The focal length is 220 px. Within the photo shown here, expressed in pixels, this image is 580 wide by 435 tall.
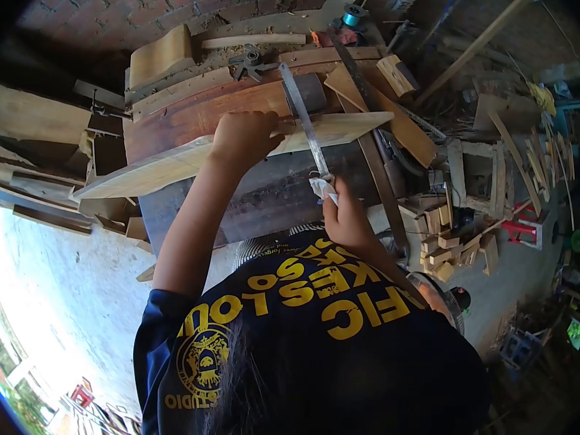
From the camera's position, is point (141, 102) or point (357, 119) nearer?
point (357, 119)

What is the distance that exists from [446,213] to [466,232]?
40.8 cm

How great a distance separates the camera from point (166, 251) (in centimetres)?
25.7

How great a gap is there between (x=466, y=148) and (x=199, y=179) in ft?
5.581

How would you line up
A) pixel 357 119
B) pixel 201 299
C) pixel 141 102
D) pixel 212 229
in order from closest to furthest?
1. pixel 201 299
2. pixel 212 229
3. pixel 357 119
4. pixel 141 102

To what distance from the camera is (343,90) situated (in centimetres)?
50.3

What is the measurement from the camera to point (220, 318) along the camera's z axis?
0.206 m

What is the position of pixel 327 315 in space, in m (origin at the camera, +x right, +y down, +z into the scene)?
(0.036, 0.094, 0.199)

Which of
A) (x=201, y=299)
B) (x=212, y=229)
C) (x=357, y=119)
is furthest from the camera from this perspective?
(x=357, y=119)

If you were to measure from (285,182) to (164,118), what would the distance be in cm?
40.6

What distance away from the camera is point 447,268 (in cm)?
129.0

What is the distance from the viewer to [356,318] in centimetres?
19.1

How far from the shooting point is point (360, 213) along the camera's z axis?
0.323m

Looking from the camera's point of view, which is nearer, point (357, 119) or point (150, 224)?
point (357, 119)

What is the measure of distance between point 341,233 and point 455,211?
1.593 m

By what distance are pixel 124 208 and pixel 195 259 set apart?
0.863 meters

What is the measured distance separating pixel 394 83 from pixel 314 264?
584 millimetres

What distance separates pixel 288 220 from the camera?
60.4 centimetres

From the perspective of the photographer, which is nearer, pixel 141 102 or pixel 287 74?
pixel 287 74

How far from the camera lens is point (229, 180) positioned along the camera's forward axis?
0.269 meters

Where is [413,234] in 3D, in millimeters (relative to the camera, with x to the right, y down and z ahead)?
(907, 128, 1465)

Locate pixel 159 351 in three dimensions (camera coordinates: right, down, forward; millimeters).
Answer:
(-152, 155, 190)

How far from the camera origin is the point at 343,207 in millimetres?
311
